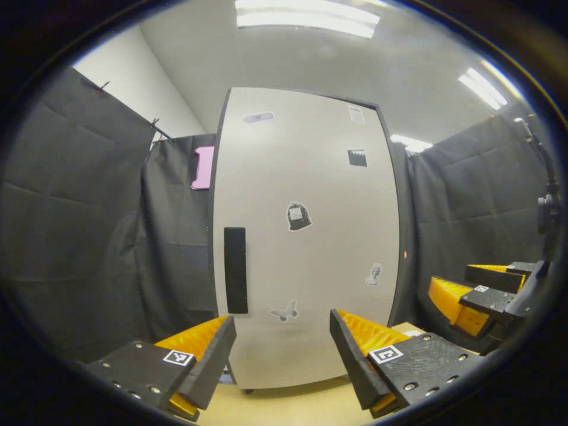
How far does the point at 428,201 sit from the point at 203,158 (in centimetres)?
151.2

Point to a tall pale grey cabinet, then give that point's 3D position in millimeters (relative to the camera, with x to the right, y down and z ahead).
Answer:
(304, 236), at (34, 44, 305)

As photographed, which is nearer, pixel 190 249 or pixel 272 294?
pixel 272 294

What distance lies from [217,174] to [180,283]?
842mm

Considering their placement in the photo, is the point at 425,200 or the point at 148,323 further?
the point at 425,200

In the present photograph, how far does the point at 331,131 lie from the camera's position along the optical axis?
35.1 cm

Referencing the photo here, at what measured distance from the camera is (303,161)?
32.7 cm

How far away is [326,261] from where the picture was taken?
0.998ft

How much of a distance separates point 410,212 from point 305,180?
106.9 cm

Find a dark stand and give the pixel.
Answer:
(545, 207)

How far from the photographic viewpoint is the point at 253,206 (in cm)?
30.0

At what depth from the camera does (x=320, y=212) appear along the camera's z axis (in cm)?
31.6

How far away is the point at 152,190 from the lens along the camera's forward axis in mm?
922

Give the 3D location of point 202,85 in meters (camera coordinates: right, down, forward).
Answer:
(-0.955, -1.766, 1.633)

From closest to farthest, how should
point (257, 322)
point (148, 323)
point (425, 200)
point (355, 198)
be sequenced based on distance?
point (257, 322), point (355, 198), point (148, 323), point (425, 200)

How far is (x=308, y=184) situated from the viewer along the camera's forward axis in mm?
321

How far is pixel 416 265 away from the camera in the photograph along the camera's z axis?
0.91 metres

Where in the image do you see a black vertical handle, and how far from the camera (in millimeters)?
[236, 269], 272 millimeters

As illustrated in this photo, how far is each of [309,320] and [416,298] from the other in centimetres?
103.7

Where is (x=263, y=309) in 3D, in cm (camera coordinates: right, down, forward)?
(-3.2, 18.1, 27.5)
